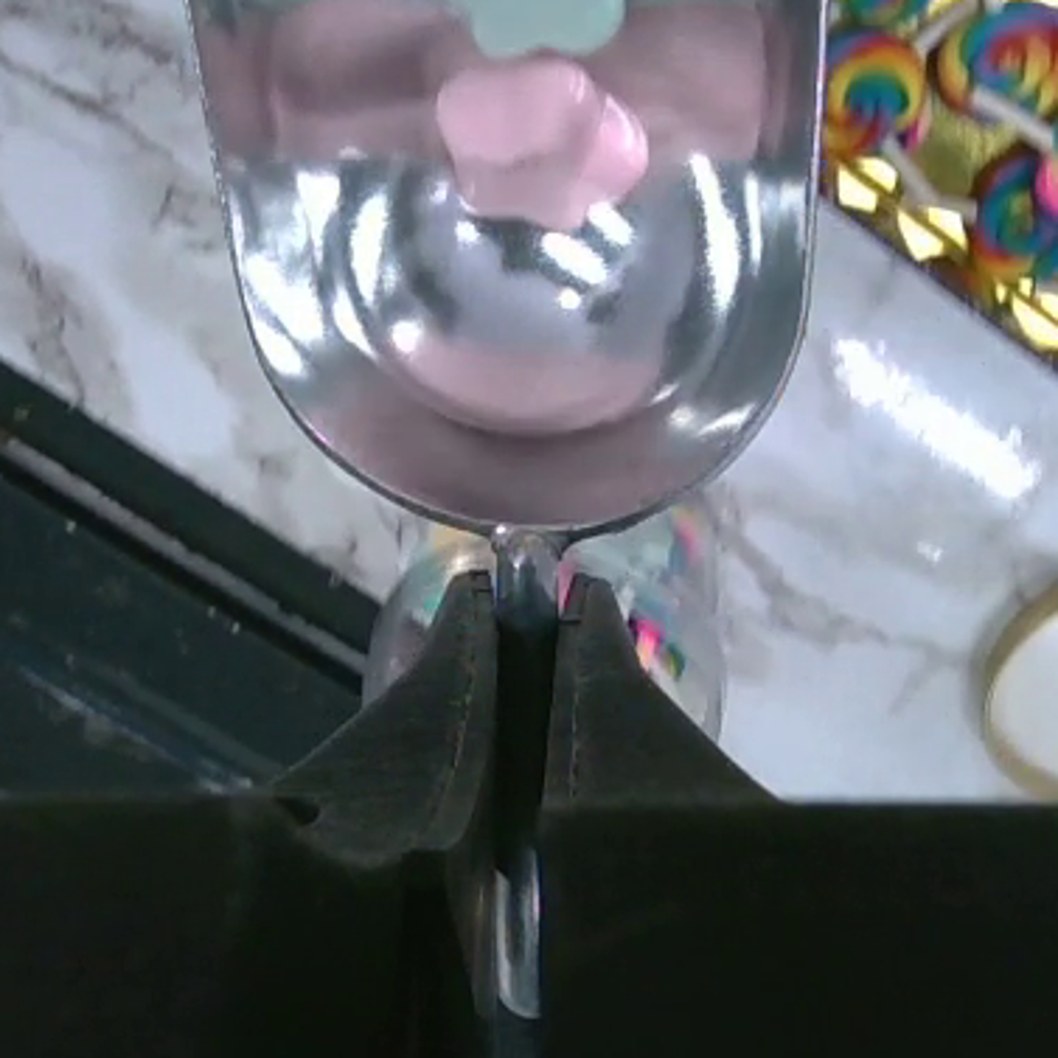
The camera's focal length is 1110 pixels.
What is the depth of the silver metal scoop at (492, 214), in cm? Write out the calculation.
True size: about 5.9 cm
Edge pixels: (228, 214), (812, 214)
Apparent size = 812 - 228 = 584 px
Distance from the camera = focal length * true size / apparent size = 1110 * 5.9 / 584 = 11.2 cm
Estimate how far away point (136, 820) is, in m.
0.034
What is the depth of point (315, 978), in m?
0.044
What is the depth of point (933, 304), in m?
0.255
